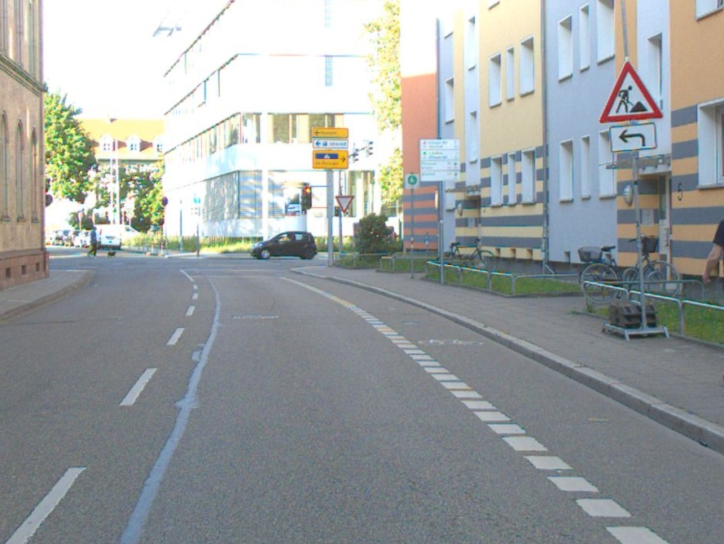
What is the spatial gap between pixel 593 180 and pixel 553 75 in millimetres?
4263

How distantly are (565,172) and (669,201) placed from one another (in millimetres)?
6427

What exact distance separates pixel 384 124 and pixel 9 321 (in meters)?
56.7

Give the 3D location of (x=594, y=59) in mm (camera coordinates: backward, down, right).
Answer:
(-29007, -4464, 5127)

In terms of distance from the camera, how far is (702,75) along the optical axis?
22493 mm

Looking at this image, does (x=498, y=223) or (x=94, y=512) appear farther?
(x=498, y=223)

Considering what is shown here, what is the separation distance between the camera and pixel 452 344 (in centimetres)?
1740

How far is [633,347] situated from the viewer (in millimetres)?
15634

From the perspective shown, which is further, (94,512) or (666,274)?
(666,274)

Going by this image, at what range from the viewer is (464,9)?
41634 millimetres

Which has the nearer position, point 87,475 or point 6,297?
point 87,475

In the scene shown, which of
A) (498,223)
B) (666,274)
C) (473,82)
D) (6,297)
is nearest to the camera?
(666,274)

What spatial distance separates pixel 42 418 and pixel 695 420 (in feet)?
17.1

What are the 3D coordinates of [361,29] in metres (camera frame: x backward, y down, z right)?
(-77.98, -13.74, -0.06)

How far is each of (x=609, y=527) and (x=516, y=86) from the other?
29.8 m

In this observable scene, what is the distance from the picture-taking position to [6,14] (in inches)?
1421

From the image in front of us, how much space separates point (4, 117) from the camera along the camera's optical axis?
117ft

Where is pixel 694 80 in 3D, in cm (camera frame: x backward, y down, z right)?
(-2293, -318, 577)

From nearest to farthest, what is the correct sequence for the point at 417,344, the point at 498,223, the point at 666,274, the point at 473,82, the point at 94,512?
the point at 94,512 < the point at 417,344 < the point at 666,274 < the point at 498,223 < the point at 473,82

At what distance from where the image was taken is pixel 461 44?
4202cm

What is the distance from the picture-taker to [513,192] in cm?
3681

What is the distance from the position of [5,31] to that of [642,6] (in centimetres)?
1855

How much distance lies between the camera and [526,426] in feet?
33.6
